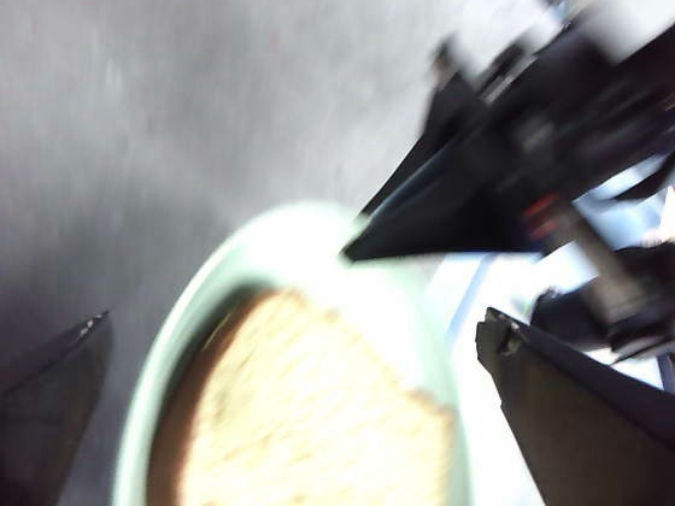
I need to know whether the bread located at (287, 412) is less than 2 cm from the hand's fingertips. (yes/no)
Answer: no
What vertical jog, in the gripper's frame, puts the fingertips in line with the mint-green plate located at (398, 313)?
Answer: down by 5.9 cm
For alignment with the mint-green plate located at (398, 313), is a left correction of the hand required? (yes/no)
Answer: no
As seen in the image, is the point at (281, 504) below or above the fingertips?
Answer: below
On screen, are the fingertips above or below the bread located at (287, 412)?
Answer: above
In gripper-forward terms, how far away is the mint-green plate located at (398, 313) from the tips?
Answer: 10.8 cm
